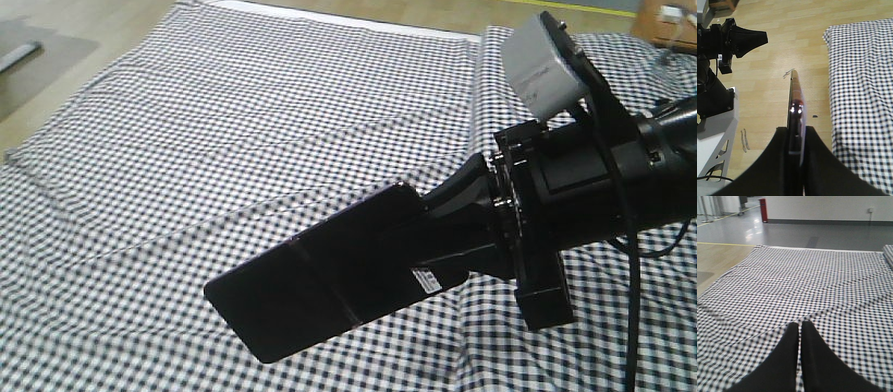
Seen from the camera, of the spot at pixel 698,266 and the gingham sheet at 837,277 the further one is the spot at pixel 698,266.
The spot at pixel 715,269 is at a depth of two hundred sixty-six centimetres.
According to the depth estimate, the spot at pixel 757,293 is one hundred five centimetres from the camera.
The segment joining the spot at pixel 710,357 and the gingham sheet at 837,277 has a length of seventy-seven centimetres.
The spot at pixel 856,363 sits sixty-five centimetres from the camera.
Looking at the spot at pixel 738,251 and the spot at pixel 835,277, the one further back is the spot at pixel 738,251.
